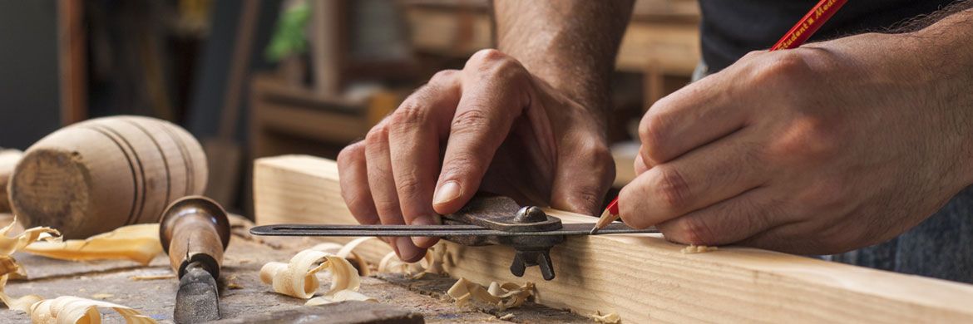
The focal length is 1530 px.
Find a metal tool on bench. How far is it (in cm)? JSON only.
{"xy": [475, 229], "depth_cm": 64.9}
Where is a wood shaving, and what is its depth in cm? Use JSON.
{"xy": [106, 245], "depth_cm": 77.9}
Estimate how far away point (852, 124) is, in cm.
57.5
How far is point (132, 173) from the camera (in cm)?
81.9
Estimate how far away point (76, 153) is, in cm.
80.2
